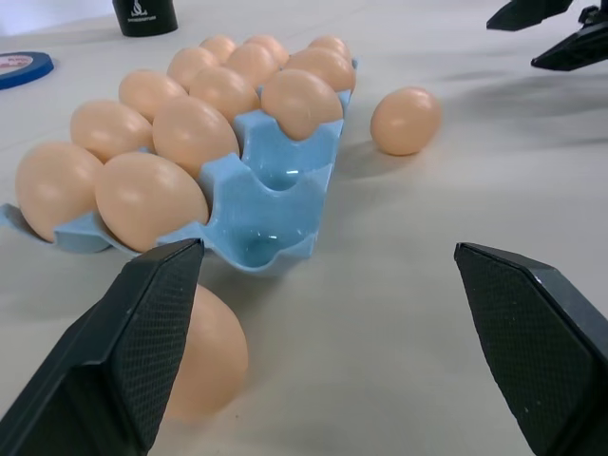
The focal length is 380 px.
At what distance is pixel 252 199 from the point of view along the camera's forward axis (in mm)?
176

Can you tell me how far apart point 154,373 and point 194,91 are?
18.5cm

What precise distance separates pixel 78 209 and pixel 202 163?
5.8 centimetres

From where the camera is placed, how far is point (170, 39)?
0.508m

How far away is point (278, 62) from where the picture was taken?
282 mm

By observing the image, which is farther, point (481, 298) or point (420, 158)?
point (420, 158)

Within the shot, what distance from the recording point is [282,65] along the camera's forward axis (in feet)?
0.933

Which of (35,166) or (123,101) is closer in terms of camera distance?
(35,166)

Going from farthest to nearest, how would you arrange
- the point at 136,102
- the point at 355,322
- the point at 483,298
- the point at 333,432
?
the point at 136,102 → the point at 355,322 → the point at 333,432 → the point at 483,298

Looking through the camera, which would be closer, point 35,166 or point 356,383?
point 356,383

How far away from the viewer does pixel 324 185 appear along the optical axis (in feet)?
0.547

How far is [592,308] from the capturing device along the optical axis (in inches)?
2.54

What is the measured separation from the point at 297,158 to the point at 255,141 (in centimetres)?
2.5

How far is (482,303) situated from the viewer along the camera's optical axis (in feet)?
0.294

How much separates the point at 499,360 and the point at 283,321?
0.086 m

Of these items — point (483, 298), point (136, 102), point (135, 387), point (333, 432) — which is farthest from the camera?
point (136, 102)

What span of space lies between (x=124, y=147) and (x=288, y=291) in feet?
0.368

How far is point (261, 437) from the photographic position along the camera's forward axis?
0.378ft

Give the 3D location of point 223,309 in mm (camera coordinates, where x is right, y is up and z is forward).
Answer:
(-26, -26, 123)

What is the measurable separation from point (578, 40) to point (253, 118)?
0.816ft

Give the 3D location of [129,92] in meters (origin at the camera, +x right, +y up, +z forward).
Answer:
(-0.097, 0.076, 0.207)

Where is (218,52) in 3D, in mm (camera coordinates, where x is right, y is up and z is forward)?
(-64, 134, 282)

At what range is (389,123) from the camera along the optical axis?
22.6 centimetres
